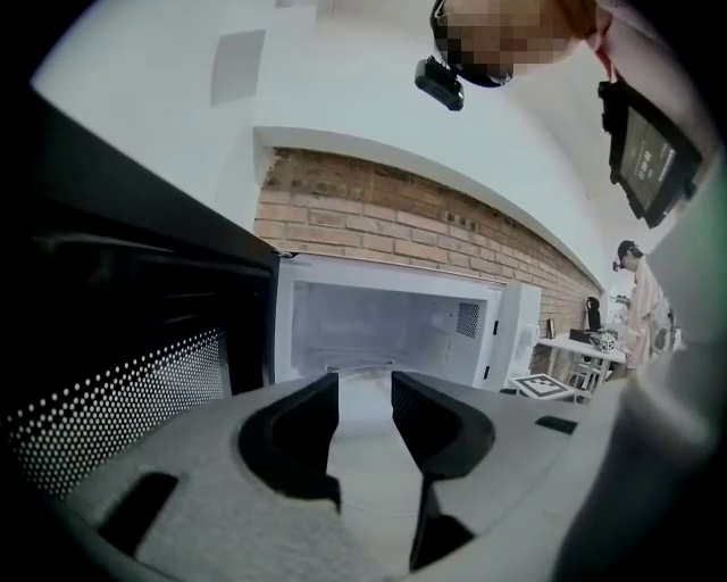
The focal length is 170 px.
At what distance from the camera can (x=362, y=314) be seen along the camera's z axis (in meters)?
0.475

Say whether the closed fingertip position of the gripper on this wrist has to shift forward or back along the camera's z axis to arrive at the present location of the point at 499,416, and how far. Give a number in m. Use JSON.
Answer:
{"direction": "back", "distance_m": 0.062}

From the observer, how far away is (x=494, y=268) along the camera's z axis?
2.359 feet

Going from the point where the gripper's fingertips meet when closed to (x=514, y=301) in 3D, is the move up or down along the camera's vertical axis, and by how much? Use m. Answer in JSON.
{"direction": "up", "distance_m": 0.033}

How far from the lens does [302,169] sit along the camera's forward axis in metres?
0.507

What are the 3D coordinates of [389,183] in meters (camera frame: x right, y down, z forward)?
(0.097, -0.395, 0.582)

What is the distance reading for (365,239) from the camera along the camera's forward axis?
22.20 inches

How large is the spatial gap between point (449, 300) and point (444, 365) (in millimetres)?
133

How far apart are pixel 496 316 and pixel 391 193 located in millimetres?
539

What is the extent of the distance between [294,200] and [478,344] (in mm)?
621

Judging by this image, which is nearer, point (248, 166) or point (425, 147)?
point (248, 166)

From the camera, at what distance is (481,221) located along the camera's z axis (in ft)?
2.279

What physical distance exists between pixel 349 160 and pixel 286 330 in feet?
2.075

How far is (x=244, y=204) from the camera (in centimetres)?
41.2

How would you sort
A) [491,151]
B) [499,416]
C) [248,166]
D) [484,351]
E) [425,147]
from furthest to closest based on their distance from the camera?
[491,151] > [425,147] > [248,166] > [484,351] > [499,416]

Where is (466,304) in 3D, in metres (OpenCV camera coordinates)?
(0.184, 0.027, 0.280)

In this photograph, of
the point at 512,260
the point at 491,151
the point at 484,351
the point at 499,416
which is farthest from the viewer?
the point at 512,260

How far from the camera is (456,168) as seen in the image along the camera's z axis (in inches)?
18.86

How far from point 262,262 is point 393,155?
0.571 meters

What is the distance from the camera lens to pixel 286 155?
49.0 cm

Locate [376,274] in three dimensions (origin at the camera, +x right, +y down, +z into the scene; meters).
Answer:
(0.015, -0.016, 0.191)

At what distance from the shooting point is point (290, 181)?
50.0 centimetres

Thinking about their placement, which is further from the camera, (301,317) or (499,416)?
(301,317)

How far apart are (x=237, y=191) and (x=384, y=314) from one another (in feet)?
1.764

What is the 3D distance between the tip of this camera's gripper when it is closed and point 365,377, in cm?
24.3

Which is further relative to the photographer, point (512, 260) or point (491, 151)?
point (512, 260)

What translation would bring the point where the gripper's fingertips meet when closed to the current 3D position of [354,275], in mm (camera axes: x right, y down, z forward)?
(-17, -68, 76)
